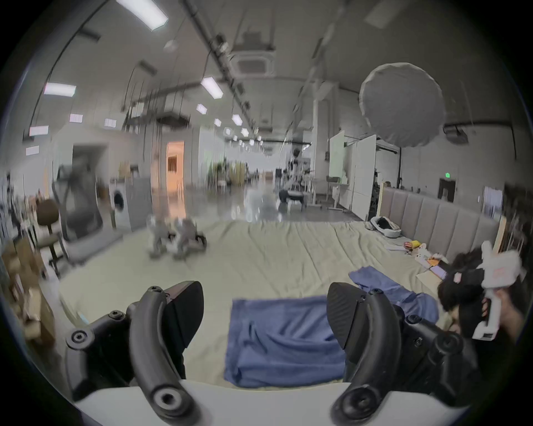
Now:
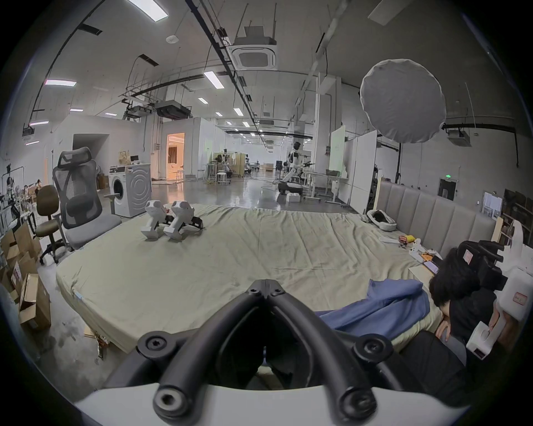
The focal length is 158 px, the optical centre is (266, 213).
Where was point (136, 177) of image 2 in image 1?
[136, 189]
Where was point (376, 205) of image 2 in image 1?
[379, 211]
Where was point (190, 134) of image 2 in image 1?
[190, 143]
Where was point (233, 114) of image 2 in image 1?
[231, 122]
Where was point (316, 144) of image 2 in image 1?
[315, 151]
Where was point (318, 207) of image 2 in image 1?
[320, 215]
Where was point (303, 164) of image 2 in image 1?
[303, 171]
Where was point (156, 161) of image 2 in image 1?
[156, 172]
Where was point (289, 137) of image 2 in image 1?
[288, 144]
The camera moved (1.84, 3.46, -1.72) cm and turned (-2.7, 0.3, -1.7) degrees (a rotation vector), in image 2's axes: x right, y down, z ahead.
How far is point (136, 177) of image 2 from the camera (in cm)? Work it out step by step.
Match in image 1: (136, 189)
Lens distortion: too large to triangulate
Depth ≈ 189.6 cm
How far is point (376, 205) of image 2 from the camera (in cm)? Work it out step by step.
Match in image 1: (379, 211)
Lens distortion: too large to triangulate
Depth ≈ 126.6 cm
